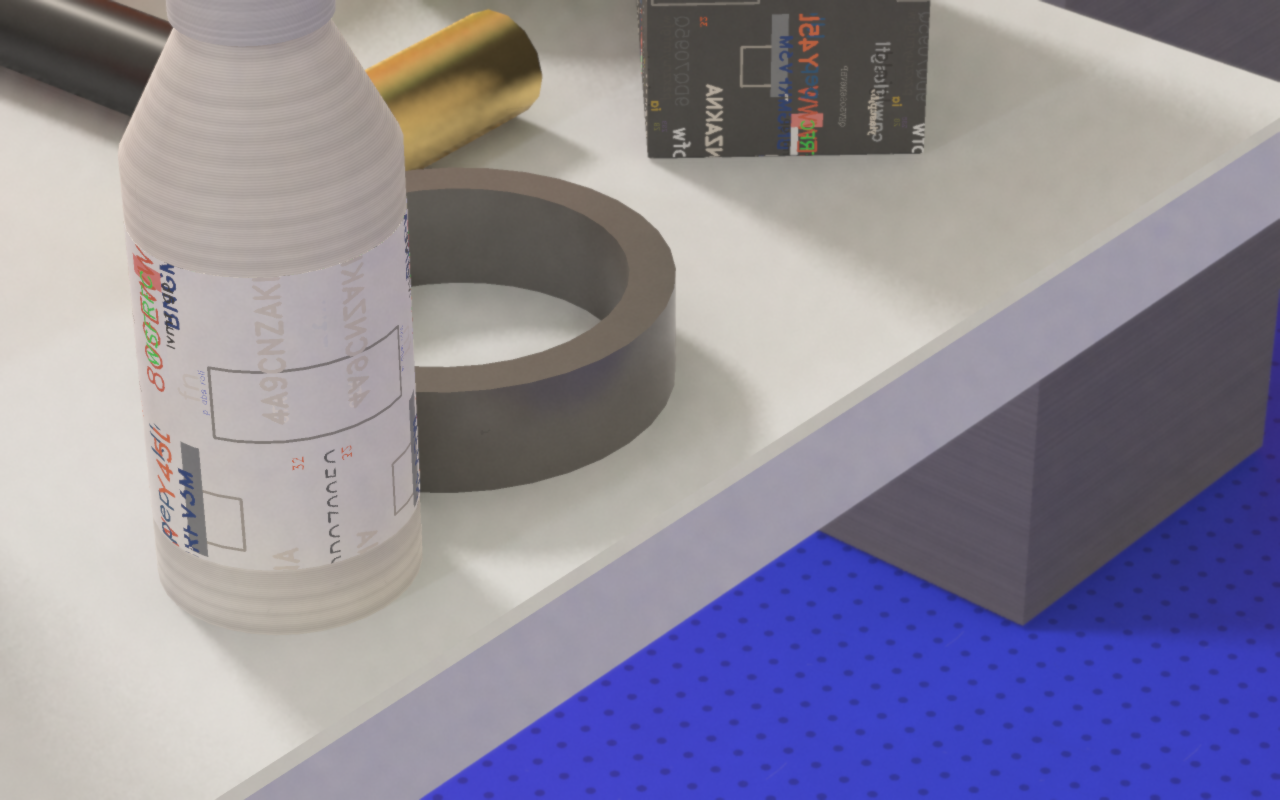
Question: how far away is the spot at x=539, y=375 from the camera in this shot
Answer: Maybe 677 millimetres.

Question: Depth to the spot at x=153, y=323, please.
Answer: It's 617 millimetres away.

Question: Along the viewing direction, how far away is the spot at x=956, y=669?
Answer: 2122 millimetres or so.

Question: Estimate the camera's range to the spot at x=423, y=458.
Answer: 680 millimetres.

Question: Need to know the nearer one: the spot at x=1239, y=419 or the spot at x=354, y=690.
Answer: Should be the spot at x=354, y=690.

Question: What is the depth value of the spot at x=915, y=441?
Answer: It's roughly 741 millimetres from the lens.

